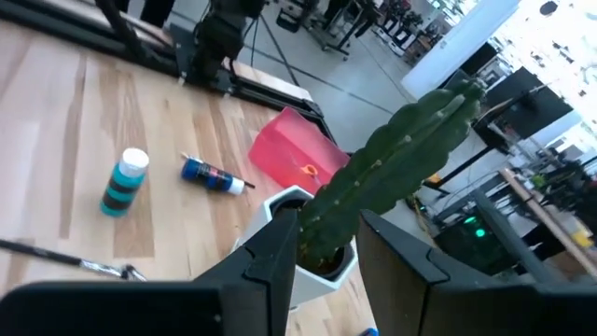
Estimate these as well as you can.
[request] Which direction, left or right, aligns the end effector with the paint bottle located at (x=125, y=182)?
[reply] left
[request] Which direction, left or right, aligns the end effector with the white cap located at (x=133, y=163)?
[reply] left
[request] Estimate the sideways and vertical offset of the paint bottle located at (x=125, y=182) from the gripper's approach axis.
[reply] 21.0 centimetres left; 8.0 centimetres down
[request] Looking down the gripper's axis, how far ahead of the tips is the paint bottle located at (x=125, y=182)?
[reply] 22.3 centimetres
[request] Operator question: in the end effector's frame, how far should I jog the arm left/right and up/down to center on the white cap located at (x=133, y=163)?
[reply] 19.5 centimetres left; 5.7 centimetres down
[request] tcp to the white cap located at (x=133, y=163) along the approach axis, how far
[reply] 22.2 centimetres
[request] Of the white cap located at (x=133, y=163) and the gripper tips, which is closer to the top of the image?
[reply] the white cap located at (x=133, y=163)
